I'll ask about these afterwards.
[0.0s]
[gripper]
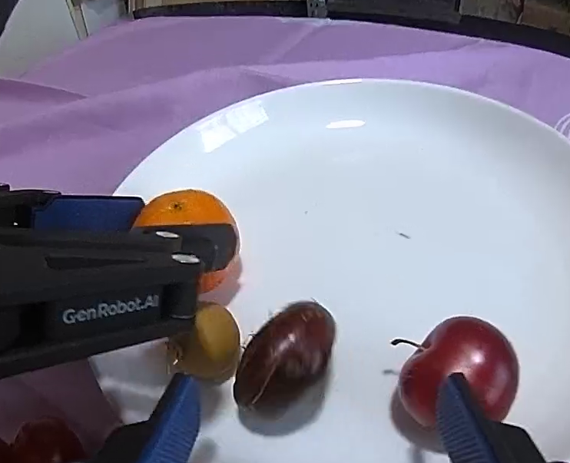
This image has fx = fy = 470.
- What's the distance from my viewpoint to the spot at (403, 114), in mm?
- 280 millimeters.
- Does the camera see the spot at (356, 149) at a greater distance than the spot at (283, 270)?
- Yes.
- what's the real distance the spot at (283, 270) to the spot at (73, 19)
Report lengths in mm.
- 1473 millimeters.
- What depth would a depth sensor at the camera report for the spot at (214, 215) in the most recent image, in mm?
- 194 millimeters.
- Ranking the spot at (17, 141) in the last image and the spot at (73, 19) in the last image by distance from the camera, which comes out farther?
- The spot at (73, 19) in the last image.
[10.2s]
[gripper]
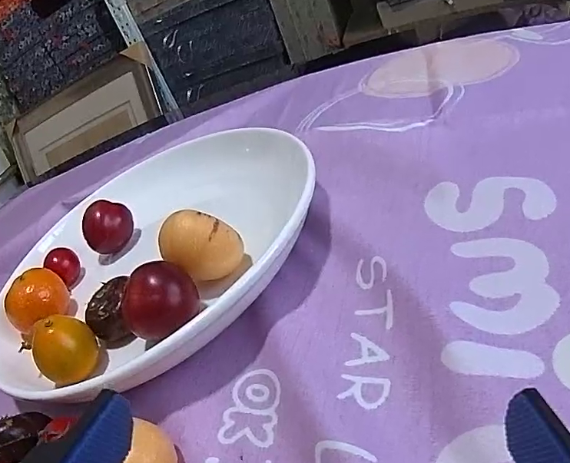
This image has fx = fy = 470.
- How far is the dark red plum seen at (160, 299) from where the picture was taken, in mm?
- 218 millimeters.
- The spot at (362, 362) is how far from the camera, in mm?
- 191 millimeters.
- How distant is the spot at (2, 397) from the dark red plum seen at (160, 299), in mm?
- 177 millimeters.
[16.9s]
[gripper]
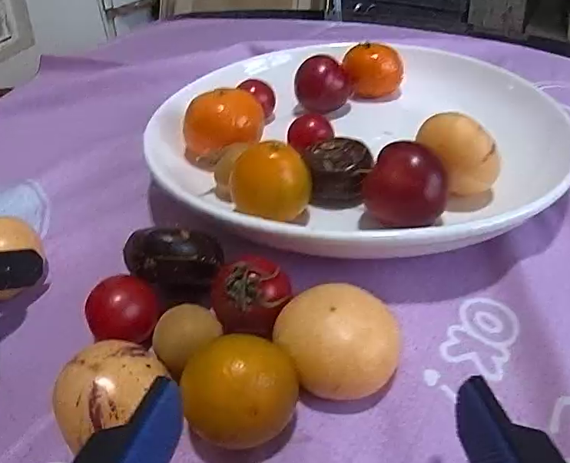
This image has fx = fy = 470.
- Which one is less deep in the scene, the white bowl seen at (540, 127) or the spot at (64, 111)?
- The white bowl seen at (540, 127).
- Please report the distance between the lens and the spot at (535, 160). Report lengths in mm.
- 246 millimeters.
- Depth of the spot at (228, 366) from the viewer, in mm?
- 136 millimeters.
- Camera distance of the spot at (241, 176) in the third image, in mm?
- 214 millimeters.
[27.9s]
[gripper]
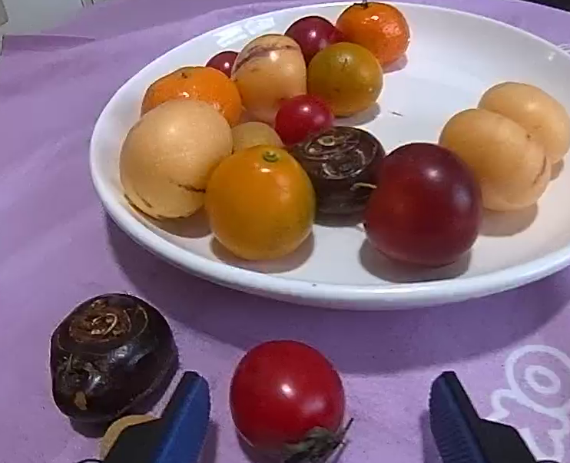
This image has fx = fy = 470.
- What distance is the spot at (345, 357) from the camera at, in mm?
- 148 millimeters.
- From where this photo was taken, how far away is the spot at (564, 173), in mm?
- 185 millimeters.
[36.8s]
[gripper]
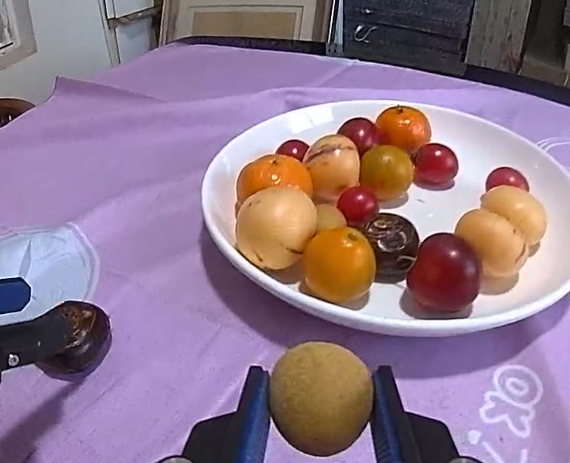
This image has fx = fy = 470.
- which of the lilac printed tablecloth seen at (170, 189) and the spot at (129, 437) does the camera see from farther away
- The lilac printed tablecloth seen at (170, 189).
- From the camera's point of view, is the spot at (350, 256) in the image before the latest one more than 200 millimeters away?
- No.
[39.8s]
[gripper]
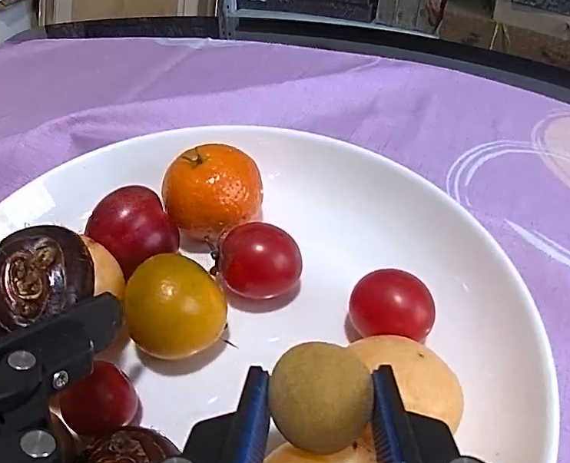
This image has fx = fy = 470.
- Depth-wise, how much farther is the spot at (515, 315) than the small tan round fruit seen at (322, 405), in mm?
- 52 millimeters.
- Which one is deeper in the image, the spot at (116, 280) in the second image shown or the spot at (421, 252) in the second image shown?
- The spot at (116, 280) in the second image shown.
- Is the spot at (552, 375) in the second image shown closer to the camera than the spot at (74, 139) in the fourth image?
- Yes.
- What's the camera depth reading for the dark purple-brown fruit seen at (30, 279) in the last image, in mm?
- 129 millimeters.
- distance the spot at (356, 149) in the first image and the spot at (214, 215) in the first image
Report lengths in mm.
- 117 millimeters.
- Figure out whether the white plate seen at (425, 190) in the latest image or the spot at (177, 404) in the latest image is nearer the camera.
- The spot at (177, 404) in the latest image.
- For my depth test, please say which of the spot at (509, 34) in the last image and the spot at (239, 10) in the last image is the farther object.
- The spot at (239, 10) in the last image.
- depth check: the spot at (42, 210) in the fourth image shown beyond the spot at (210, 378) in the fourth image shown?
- Yes.
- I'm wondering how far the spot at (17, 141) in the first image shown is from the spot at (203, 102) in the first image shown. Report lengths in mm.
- 179 millimeters.
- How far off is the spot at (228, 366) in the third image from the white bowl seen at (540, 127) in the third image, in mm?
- 241 millimeters.
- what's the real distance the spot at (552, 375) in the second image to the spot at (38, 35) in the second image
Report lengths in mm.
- 1779 millimeters.
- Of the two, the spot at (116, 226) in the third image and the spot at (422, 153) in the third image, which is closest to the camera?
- The spot at (422, 153) in the third image.
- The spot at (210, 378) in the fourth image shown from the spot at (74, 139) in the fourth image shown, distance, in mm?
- 206 millimeters.
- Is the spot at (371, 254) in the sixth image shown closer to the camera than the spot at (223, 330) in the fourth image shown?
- No.
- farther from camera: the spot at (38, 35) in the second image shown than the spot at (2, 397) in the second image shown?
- Yes.
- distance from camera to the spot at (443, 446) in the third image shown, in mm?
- 140 millimeters.
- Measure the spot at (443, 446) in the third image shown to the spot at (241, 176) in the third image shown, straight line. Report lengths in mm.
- 142 millimeters.
